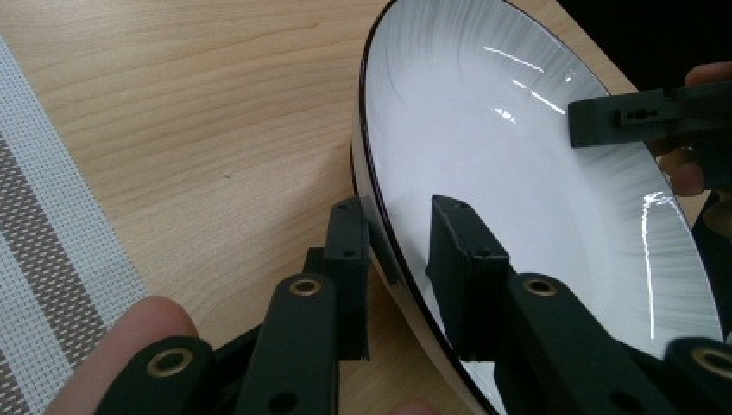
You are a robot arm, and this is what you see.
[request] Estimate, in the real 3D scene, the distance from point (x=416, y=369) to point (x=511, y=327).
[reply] Best guess: 3.8 inches.
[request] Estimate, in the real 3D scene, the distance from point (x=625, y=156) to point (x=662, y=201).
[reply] Best guess: 1.1 inches.
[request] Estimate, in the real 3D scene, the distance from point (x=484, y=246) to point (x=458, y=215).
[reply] Best guess: 0.6 inches.
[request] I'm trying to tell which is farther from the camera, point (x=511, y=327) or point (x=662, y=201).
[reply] It's point (x=662, y=201).
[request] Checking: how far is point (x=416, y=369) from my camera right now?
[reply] The depth is 6.0 inches.
